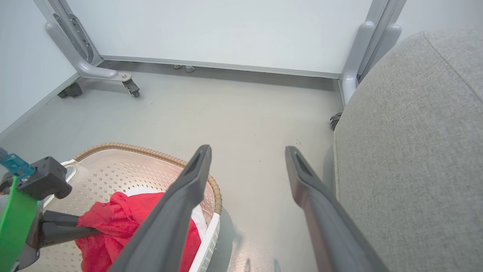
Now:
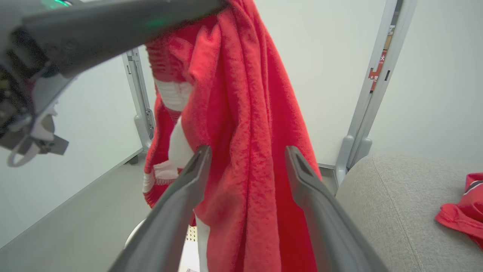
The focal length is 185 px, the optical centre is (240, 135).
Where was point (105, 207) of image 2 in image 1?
[43, 153]
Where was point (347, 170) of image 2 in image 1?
[357, 78]
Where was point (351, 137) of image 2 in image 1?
[372, 24]
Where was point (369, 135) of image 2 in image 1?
[399, 19]
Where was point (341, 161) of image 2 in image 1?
[351, 65]
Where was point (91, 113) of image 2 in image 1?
out of view
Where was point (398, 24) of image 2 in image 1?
out of view
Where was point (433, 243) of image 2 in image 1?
out of view
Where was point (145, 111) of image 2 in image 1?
[67, 18]
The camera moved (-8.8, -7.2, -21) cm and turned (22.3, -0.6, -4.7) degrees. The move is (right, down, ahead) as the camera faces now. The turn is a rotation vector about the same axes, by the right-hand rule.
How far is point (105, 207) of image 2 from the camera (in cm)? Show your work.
Same point in image 1: (43, 153)
Lens distortion: too large to triangulate
Depth by eye ≈ 70.4 cm
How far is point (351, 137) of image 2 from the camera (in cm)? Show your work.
Same point in image 1: (372, 24)
Lens distortion: too large to triangulate
Depth by eye ≈ 74.2 cm
